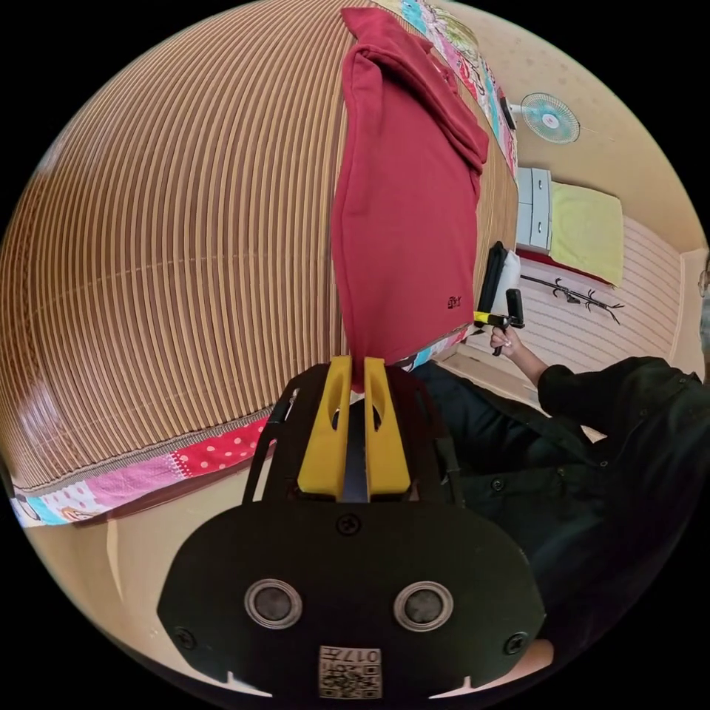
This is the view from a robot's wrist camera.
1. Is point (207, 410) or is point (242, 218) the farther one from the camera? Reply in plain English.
Point (207, 410) lies farther out.
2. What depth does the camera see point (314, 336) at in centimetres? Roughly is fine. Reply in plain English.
It's about 25 cm away.
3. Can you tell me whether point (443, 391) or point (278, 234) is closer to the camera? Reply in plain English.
Point (278, 234) is in front.
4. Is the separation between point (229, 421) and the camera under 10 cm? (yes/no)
No.
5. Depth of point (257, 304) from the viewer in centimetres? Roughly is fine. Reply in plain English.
Estimated at 19 cm.
